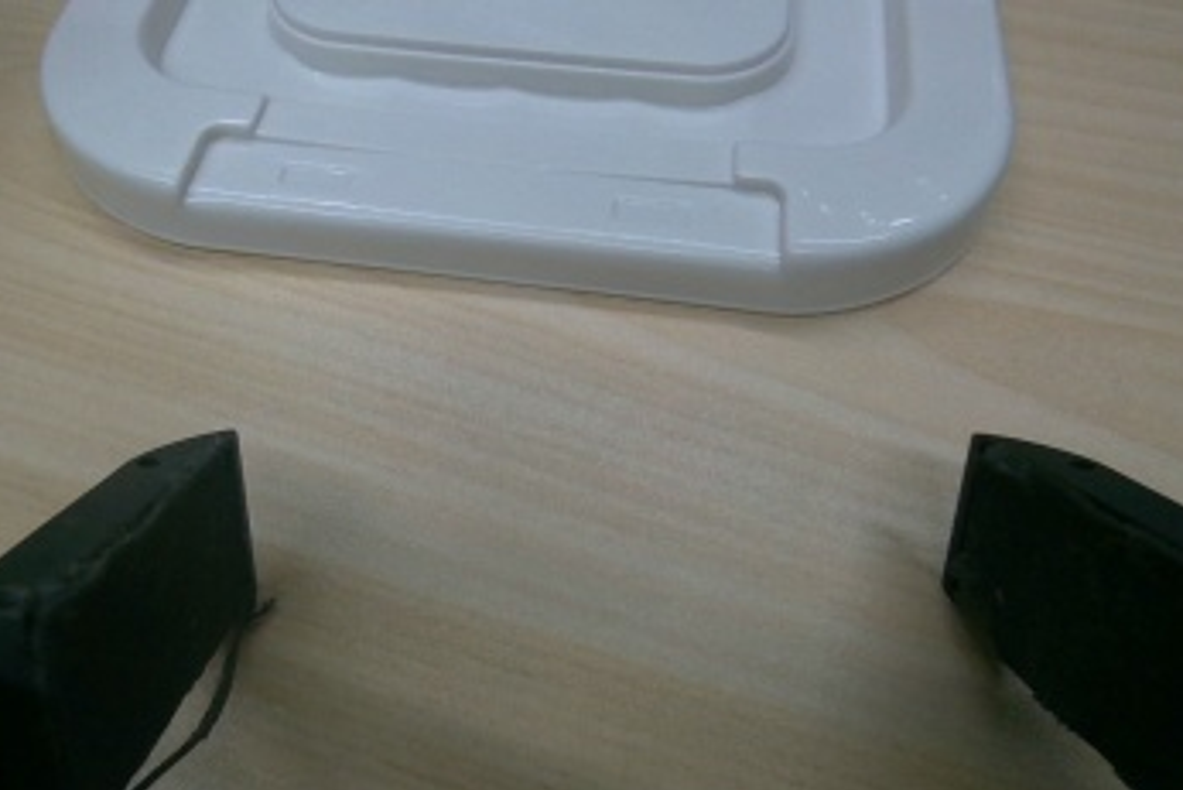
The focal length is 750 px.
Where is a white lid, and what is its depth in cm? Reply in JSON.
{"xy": [729, 152], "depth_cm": 12.1}
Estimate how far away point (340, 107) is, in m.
0.127
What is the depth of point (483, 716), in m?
0.091
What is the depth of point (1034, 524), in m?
0.072
